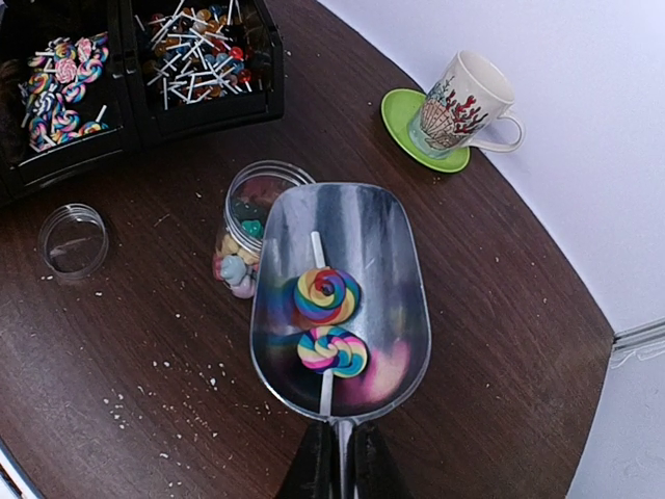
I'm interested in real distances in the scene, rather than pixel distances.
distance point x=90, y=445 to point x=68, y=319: 10 centimeters.
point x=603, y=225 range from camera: 47 centimeters.
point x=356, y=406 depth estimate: 9 centimeters.
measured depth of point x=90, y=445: 20 centimeters.
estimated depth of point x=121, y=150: 23 centimeters.
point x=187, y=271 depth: 29 centimeters.
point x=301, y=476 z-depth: 6 centimeters.
